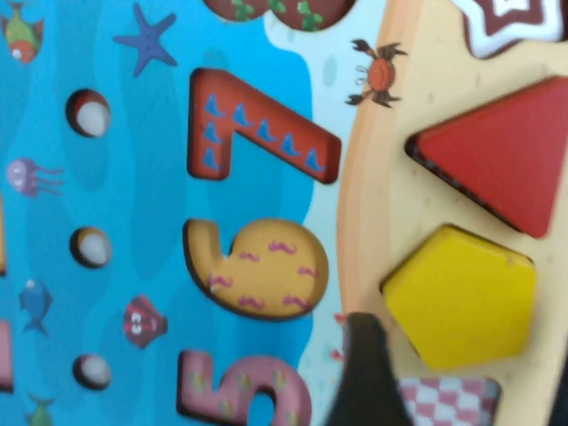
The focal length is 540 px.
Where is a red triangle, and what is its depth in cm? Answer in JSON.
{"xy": [501, 160], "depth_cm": 11.8}
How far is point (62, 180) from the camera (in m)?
0.139
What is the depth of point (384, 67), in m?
0.121
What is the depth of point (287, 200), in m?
0.132
